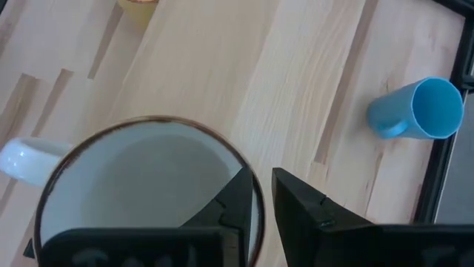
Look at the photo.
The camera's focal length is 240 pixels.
Relative to my gripper, is the white mug at 141,185 on the left or the right?

left

The white mug at 141,185 — depth? I need it in millimetres. Just the number.

109

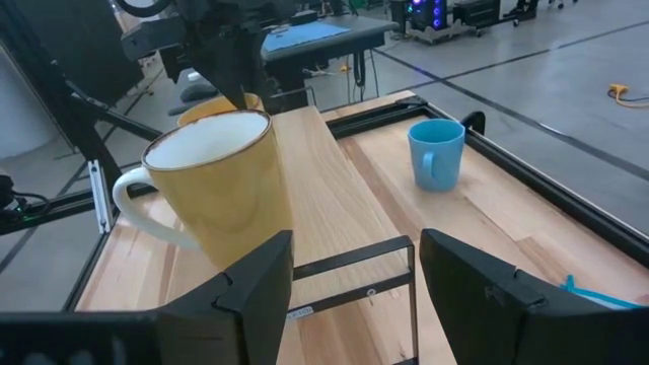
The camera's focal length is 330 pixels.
Relative to my gripper, is the blue mug on the left or the right?

right

The blue mug — depth? I need it in millimetres. Just the number.

504

